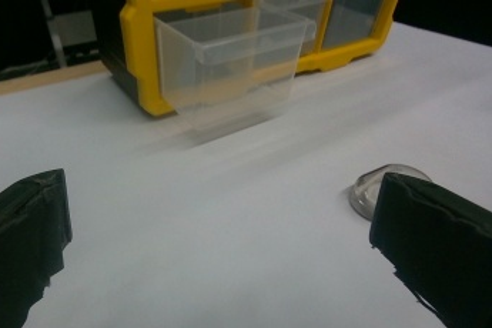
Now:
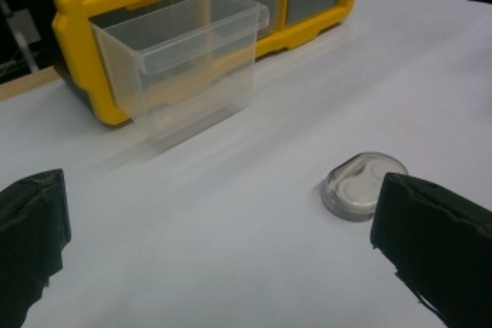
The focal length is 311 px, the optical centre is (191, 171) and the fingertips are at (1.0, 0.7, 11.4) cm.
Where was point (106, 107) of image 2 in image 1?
[151, 97]
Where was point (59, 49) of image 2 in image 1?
[120, 38]
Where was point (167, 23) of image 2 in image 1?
[213, 30]
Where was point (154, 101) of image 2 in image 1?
[203, 93]
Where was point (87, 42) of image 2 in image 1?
[148, 34]
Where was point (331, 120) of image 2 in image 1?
[360, 135]
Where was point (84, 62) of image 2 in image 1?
[142, 51]
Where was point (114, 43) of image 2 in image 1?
[175, 35]
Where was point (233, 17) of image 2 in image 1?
[283, 27]
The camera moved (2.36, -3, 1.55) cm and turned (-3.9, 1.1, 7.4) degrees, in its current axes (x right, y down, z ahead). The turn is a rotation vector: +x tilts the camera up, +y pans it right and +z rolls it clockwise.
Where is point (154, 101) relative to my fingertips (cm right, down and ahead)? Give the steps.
In image 1: (203, 93)
Lens distortion: small
Corrected for the turn = (203, 93) rotated by (3.9, -1.1, -7.4) degrees = (185, 70)
Shift in x = 185 − 154 = 31 px
Pixels from centre = 185 − 191 = -6 px
Depth = (focal length × move right − pixels from centre × move ahead) / shift = (311 × 2.36 − (-6) × 1.55) / 31 = (733.96 − (-9.3)) / 31 = 743.26 / 31 = 24.0 cm
Right of the camera = (x − centre x) × depth / focal length = (154 − 191) × 24.0 / 311 = -2.9 cm
Down from the camera = (y − centre y) × depth / focal length = (101 − 171) × 24.0 / 311 = -5.4 cm
From the fingertips = (right, down, depth) − fingertips = (-2.9, -5.4, 24.0) − (1.0, 0.7, 11.4) = (-3.9, -6.1, 12.6) cm
Between the fingers? no
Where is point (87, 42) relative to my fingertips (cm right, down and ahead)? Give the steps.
In image 1: (148, 34)
Lens distortion: small
Corrected for the turn = (148, 34) rotated by (3.9, -1.1, -7.4) degrees = (121, 15)
Shift in x = 121 − 87 = 34 px
Pixels from centre = 121 − 191 = -70 px
Depth = (focal length × move right − pixels from centre × move ahead) / shift = (311 × 2.36 − (-70) × 1.55) / 34 = (733.96 − (-108.5)) / 34 = 842.46 / 34 = 24.8 cm
Right of the camera = (x − centre x) × depth / focal length = (87 − 191) × 24.8 / 311 = -8.3 cm
Down from the camera = (y − centre y) × depth / focal length = (42 − 171) × 24.8 / 311 = -10.3 cm
From the fingertips = (right, down, depth) − fingertips = (-8.3, -10.3, 24.8) − (1.0, 0.7, 11.4) = (-9.3, -11.0, 13.4) cm
Between the fingers? no
